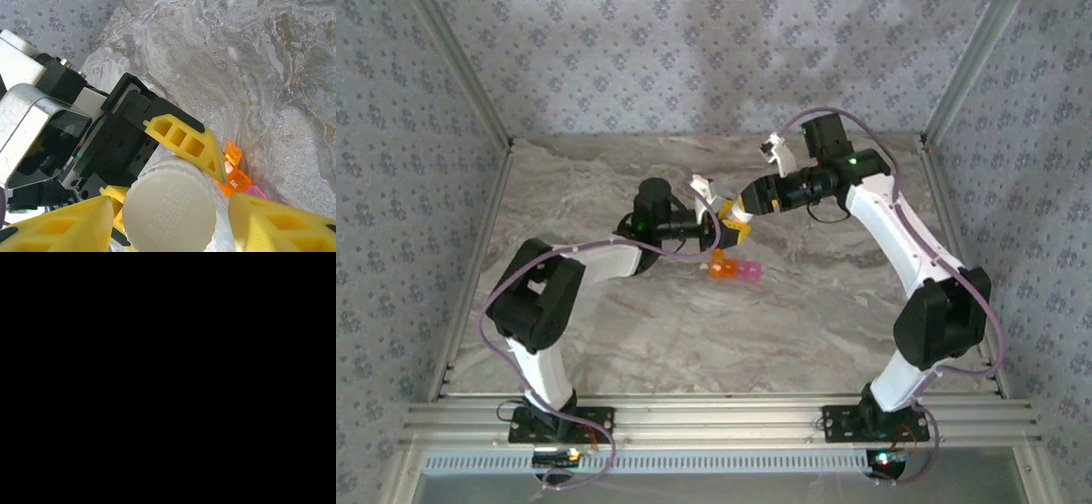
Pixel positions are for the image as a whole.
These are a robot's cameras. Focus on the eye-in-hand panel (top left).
What's the distance from the claw tips to the ribbed white cap near 170,207?
0.3 inches

